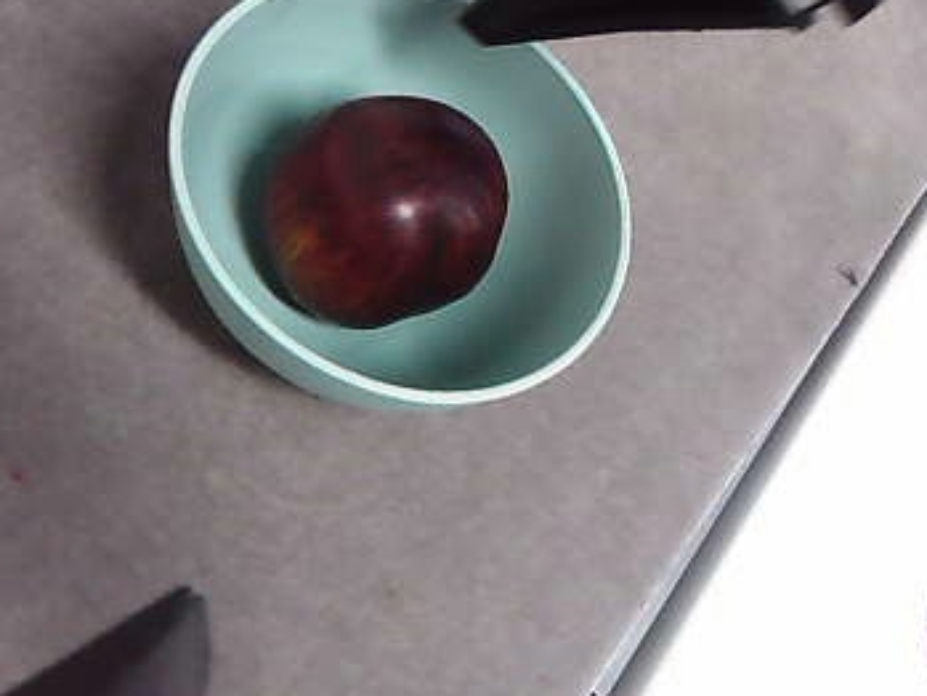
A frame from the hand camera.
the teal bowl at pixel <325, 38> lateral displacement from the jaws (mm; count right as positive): -67
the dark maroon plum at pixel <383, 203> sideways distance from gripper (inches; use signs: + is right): -1.8
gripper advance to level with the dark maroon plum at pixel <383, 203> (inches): 6.9
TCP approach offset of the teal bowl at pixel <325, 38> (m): 0.226
